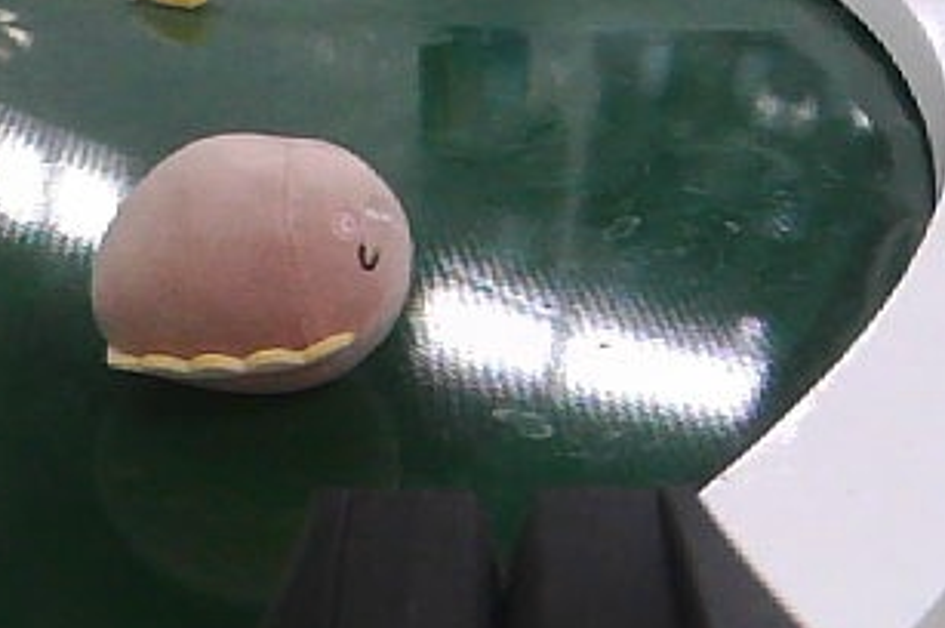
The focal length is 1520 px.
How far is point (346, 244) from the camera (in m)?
0.430
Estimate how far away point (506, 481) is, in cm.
42.1
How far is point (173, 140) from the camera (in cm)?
63.7
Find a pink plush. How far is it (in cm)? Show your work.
Location: (253, 266)
Endpoints: (100, 250), (410, 276)
Span in the image = sqrt((410 - 100)^2 + (276 - 250)^2) = 311 px
Real span ≈ 8.9 cm
Depth = focal length * real span / span in the image = 1520 * 8.9 / 311 = 43.5 cm
